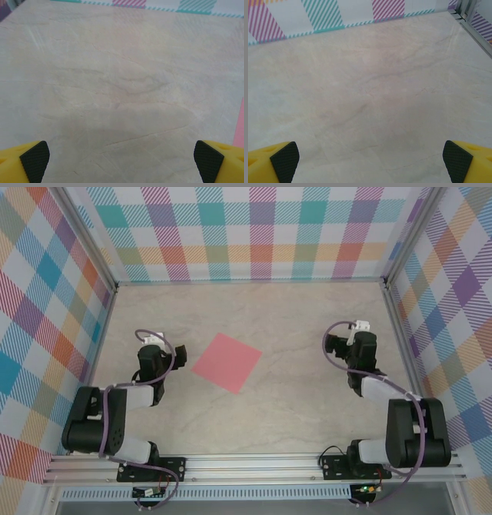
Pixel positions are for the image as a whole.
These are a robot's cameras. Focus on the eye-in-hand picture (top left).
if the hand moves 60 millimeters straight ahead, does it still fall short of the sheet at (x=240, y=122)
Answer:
Yep
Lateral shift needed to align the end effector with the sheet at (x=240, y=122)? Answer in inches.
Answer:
Approximately 6 inches to the right.
